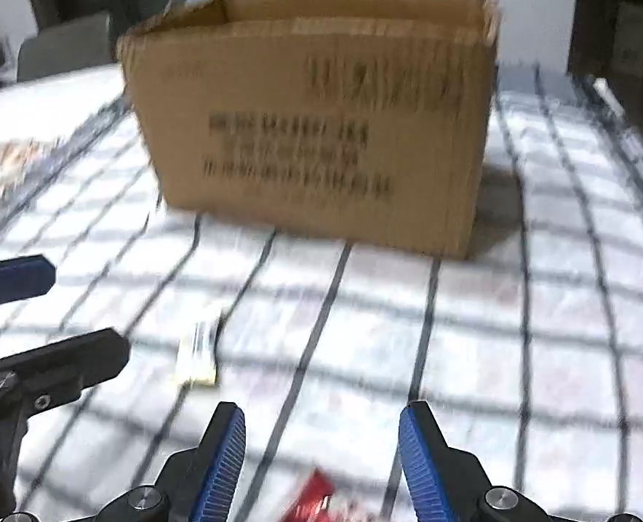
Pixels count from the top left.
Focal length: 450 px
### Calculate the distance from the spot at pixel (626, 496) to the spot at pixel (156, 79). Use centimeters. A rough figure will do.
Just about 35 cm.

### Calculate the distance from the spot at pixel (516, 33) to the spot at pixel (139, 191). Use centimeters. A rough figure will do.
Just about 126 cm.

### Calculate the distance from the spot at pixel (258, 398) to the spot at pixel (326, 492). Use centimeters. A rough figure will do.
Just about 7 cm.

### Is the spot at pixel (626, 496) nearer to the camera than the spot at pixel (516, 33), or the other way round?
The spot at pixel (626, 496) sits closer.

### Say which is nearer to the lens: the spot at pixel (258, 398) or the spot at pixel (139, 191).
The spot at pixel (258, 398), I think.

